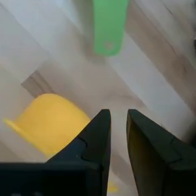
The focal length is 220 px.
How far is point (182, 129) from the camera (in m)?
0.30
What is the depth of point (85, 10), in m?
0.25
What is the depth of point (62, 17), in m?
0.24
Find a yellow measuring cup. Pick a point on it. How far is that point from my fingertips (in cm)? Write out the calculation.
Where the fingertips would meet: at (120, 119), depth ≈ 10.9 cm
Yellow measuring cup: at (52, 124), depth ≈ 18.0 cm
Ahead = object depth - fingertip depth = 18.0 - 10.9 = 7.1 cm
Right of the fingertips ≈ -4.9 cm
Down from the fingertips ≈ 1.7 cm
Straight-line distance = √(ahead² + right² + down²) = √(7.1² + (-4.9)² + 1.7²) = 8.8 cm
